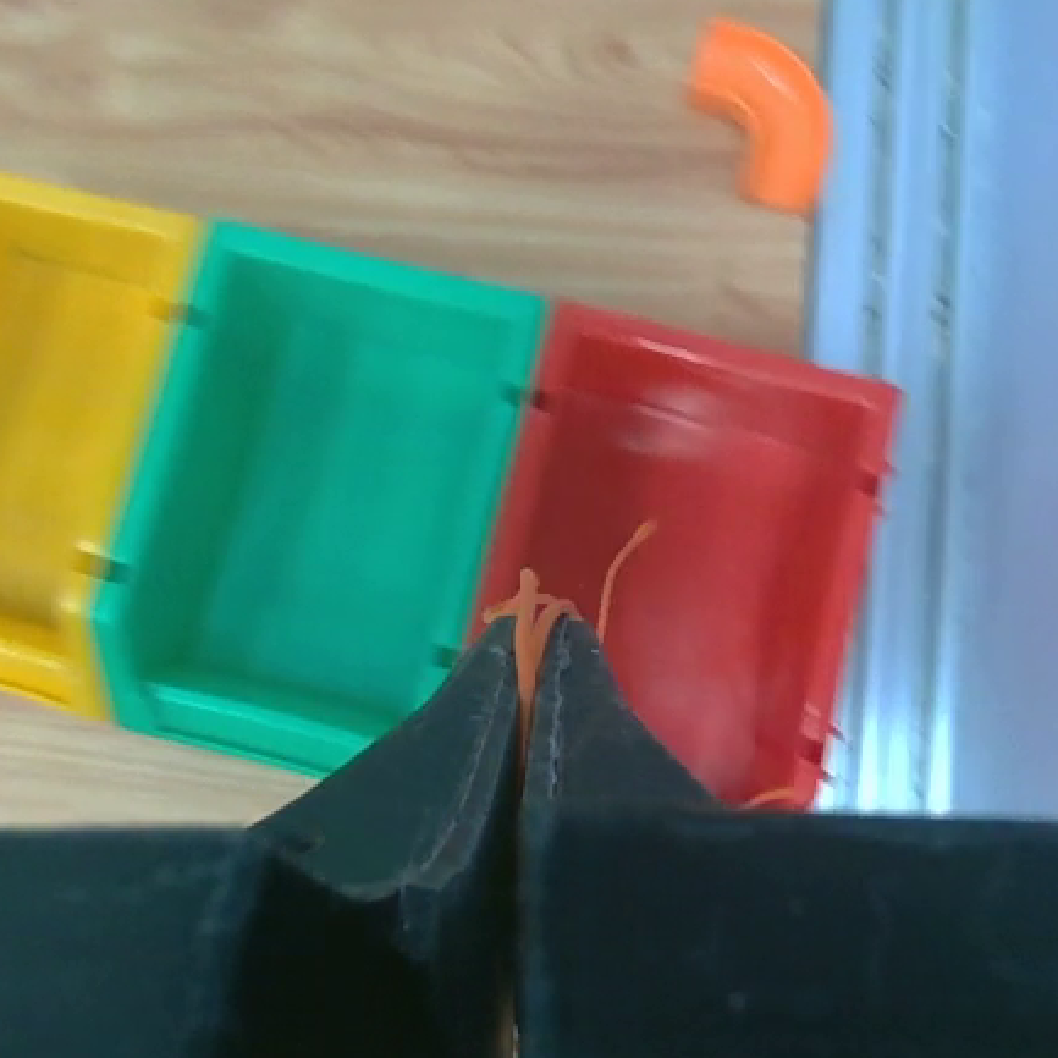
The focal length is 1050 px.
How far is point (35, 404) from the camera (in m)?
0.43
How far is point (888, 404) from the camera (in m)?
0.35
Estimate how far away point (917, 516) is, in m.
0.44
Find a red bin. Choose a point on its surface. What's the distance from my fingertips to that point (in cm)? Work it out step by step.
Where the fingertips would meet: at (526, 646), depth: about 14.9 cm
Red bin: at (768, 480), depth: about 41.8 cm
Forward = object depth - fingertip depth = 41.8 - 14.9 = 26.9 cm
Right of the fingertips: about 8.5 cm
Down from the fingertips: about -3.4 cm
Straight-line distance = sqrt(forward^2 + right^2 + down^2) = sqrt(26.9^2 + 8.5^2 + (-3.4)^2) = 28.4 cm
